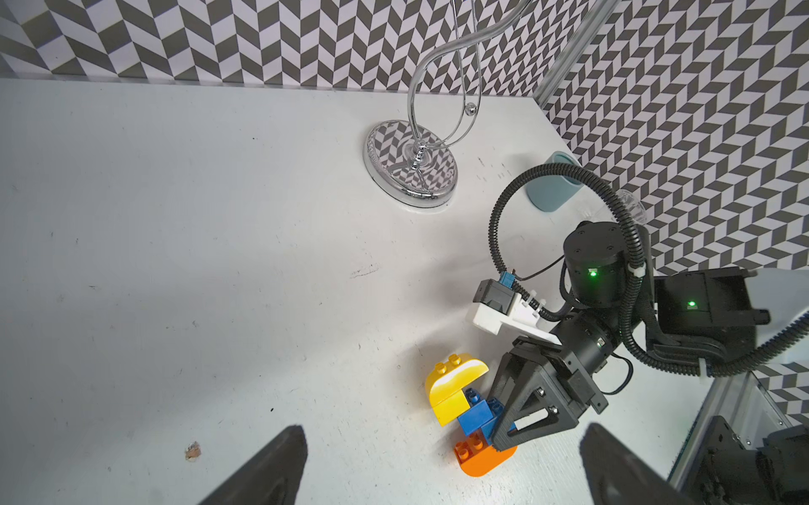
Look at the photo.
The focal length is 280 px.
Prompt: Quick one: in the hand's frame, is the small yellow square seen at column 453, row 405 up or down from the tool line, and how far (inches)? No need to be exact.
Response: 6 down

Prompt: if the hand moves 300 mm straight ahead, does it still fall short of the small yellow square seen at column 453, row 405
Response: No.

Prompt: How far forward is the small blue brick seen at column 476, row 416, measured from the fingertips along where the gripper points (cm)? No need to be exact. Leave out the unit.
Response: 12

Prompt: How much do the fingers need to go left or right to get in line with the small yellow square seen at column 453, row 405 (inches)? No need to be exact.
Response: 1 right

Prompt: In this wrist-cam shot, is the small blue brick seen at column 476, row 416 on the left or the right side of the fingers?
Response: right

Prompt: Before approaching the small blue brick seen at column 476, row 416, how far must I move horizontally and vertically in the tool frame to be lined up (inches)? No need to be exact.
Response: 2 right, 6 down

